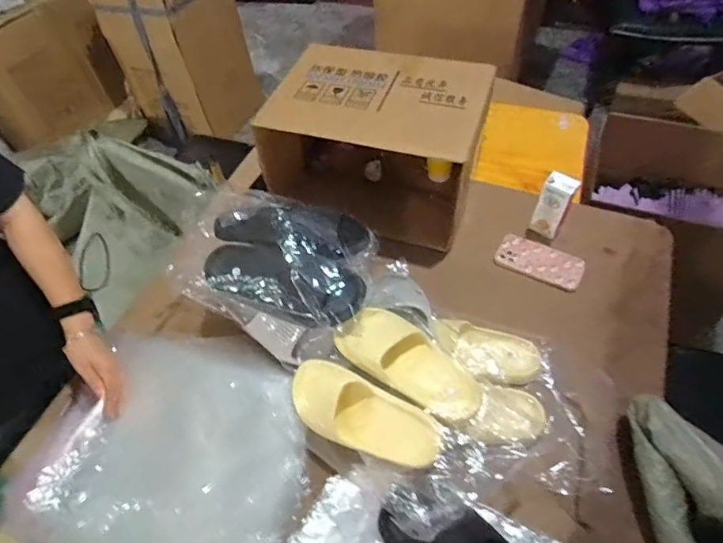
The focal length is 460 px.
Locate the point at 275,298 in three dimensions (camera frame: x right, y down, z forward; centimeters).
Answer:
(-13.0, 4.0, 69.3)

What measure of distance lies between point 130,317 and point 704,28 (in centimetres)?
202.9

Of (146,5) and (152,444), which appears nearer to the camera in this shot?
(152,444)

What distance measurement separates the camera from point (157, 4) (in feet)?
5.136

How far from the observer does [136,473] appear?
671 millimetres

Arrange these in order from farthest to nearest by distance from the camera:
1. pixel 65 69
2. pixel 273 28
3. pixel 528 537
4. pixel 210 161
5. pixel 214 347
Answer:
pixel 273 28 → pixel 65 69 → pixel 210 161 → pixel 214 347 → pixel 528 537

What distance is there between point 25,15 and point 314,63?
1.491 metres

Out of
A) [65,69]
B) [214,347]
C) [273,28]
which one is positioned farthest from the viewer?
[273,28]

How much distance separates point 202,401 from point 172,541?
20.1 centimetres

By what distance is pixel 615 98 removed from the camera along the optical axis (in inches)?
72.46

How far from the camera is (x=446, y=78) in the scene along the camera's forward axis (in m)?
0.826

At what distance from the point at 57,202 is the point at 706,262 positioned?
203.0 cm

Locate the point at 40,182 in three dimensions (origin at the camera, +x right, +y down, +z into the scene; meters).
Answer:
(-1.160, -0.322, 1.662)

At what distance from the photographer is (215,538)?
0.623 meters

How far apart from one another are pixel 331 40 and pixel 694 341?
2.151 meters

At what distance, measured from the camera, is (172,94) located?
71.97 inches

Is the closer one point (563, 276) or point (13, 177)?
point (13, 177)

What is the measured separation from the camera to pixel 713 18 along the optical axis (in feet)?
5.132

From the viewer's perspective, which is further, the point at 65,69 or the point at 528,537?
the point at 65,69

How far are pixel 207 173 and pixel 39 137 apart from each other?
50.08 inches

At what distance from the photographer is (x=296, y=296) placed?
0.688 m

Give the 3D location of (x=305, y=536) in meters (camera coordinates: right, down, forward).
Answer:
(-0.078, 0.372, 0.646)

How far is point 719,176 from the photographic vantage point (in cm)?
124.3
